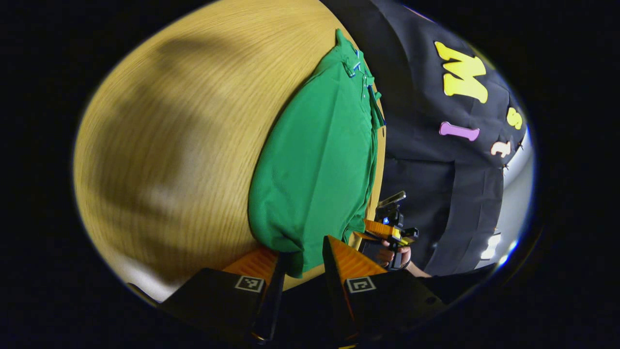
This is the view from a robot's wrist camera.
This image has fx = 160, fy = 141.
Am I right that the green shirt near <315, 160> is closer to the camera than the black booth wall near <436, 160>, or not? Yes
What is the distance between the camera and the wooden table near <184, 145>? 0.058 meters
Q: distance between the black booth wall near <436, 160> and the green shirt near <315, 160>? 1.225 meters
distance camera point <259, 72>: 0.085 meters
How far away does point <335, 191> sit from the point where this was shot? 0.212 meters
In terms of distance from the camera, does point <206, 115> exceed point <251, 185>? No
